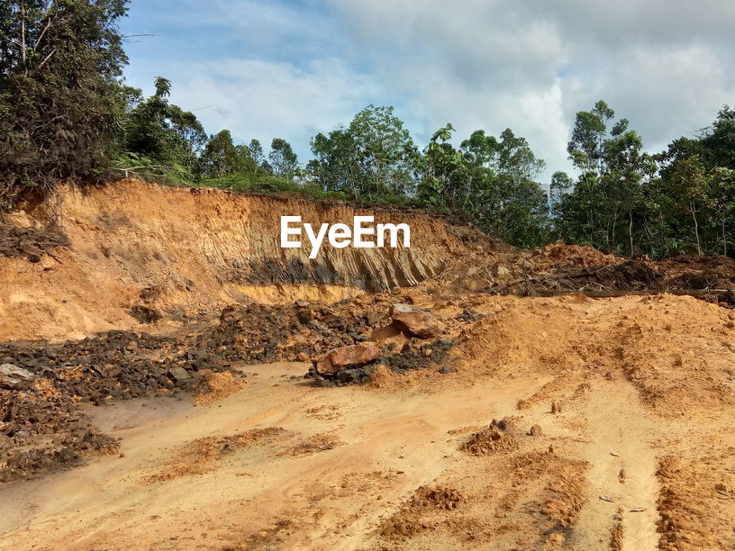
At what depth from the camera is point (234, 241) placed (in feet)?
65.2

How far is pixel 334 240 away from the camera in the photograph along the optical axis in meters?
21.1

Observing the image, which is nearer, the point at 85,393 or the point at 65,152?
the point at 85,393

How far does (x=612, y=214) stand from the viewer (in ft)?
88.9

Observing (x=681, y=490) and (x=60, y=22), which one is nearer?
(x=681, y=490)

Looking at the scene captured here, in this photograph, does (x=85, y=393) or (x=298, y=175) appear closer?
(x=85, y=393)

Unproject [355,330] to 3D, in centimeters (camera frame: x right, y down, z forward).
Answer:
(-23, 119, 1328)

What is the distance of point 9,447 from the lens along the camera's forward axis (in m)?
7.69

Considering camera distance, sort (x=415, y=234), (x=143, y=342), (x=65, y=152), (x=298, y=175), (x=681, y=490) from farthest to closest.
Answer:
(x=298, y=175) > (x=415, y=234) > (x=65, y=152) > (x=143, y=342) > (x=681, y=490)

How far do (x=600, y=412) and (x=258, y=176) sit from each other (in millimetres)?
17380

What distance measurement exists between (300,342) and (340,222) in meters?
9.30

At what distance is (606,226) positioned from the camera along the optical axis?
2778 centimetres

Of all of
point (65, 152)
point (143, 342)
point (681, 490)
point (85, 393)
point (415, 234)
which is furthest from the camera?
point (415, 234)

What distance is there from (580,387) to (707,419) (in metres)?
1.84

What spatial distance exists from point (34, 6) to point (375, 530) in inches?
805

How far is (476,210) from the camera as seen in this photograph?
29608mm

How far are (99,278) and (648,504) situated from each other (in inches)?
573

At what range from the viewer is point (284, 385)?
10286 mm

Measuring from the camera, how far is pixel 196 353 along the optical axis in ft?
38.7

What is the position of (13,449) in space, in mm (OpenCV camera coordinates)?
(-4151, 2035, 7661)

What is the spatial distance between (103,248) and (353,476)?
1305 centimetres

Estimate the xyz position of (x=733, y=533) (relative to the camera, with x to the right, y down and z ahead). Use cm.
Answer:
(276, 194, 439)

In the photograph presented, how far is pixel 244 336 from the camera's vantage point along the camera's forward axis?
12815 millimetres
